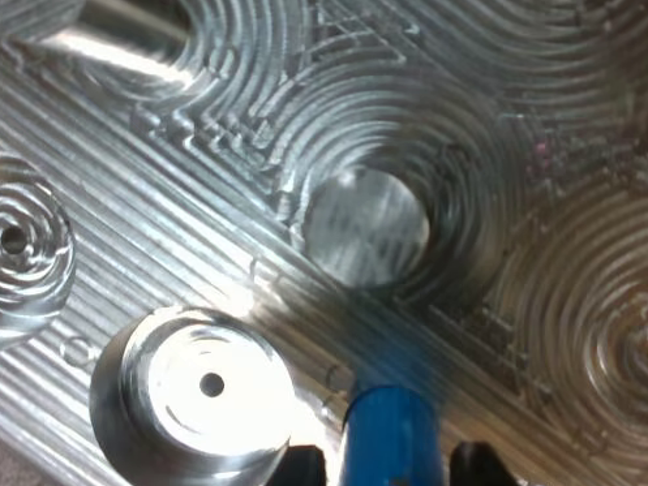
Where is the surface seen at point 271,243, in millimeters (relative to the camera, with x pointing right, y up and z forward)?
(-10, 0, 147)

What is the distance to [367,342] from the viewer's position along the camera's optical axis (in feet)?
0.487

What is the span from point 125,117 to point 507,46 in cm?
6.8

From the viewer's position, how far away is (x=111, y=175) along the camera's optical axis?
14.8 centimetres

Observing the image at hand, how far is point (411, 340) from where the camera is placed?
0.484 feet

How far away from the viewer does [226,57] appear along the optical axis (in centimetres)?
14.2

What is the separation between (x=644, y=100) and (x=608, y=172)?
1.3 cm

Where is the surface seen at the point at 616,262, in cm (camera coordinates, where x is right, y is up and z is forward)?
(5.2, -0.3, 14.1)

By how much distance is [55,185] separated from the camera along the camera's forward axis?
0.490 feet

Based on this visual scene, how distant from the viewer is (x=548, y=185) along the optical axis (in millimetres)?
140

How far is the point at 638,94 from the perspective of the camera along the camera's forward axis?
0.445 feet

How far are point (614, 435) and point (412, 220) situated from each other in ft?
0.183

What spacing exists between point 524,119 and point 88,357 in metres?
0.093

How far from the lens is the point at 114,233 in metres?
0.150

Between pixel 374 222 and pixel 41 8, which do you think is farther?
pixel 374 222

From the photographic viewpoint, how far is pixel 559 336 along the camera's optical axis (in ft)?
0.472

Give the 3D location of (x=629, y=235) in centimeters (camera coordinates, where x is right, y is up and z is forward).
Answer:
(5.4, 0.1, 14.0)

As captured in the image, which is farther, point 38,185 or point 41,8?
point 38,185

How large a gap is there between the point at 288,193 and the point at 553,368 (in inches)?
2.30

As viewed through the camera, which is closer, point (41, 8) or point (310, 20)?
point (41, 8)

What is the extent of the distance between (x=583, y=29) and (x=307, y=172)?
2.09 inches
